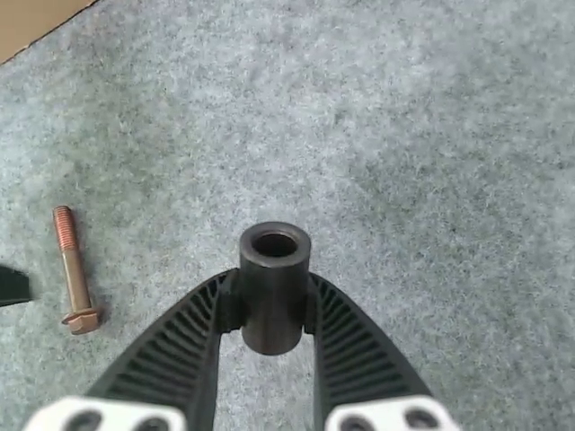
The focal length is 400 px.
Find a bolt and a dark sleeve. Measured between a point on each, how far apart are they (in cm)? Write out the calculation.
Bolt: pixel (73, 270), depth ≈ 22.5 cm
Dark sleeve: pixel (274, 264), depth ≈ 10.8 cm
Offset across the image ≈ 11.8 cm
Depth offset = 22.5 − 10.8 = 11.7 cm
Distance = √(offset across the image² + depth offset²) = √(11.8² + 11.7²) = 16.6 cm
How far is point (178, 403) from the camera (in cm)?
7.9
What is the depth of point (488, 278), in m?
0.190
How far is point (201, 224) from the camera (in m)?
0.224
